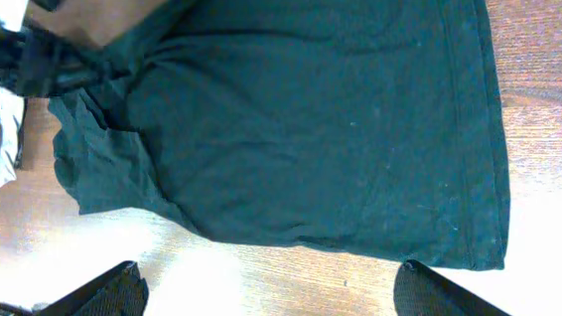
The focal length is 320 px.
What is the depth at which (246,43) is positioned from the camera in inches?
13.87

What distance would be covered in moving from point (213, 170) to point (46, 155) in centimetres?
31.8

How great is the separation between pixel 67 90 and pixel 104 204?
0.543 feet

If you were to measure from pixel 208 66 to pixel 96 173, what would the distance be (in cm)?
22.5

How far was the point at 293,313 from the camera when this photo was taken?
0.35 meters

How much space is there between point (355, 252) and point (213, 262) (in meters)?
0.17

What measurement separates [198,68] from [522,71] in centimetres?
31.5

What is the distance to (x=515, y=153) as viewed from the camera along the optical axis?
272mm

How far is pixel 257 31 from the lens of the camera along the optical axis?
1.141 feet

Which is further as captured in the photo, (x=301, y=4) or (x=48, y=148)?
(x=48, y=148)

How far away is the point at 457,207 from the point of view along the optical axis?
28.8 cm

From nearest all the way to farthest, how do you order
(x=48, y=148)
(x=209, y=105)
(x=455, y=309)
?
(x=455, y=309) < (x=209, y=105) < (x=48, y=148)

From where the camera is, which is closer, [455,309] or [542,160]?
[455,309]

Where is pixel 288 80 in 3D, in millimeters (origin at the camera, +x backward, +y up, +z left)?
(-338, 80, -8)

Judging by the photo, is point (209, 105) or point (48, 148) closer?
point (209, 105)

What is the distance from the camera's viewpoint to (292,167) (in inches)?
13.47

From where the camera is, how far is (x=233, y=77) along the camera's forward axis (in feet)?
1.18

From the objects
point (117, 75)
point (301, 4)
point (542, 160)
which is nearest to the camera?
point (542, 160)

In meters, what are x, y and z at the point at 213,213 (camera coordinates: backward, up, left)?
(-0.379, -0.065, 0.080)

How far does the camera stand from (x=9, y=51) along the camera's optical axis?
0.29 meters

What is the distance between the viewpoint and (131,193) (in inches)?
16.33

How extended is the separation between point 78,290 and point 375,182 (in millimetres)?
278

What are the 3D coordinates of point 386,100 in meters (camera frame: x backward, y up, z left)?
(-0.305, 0.053, -0.098)
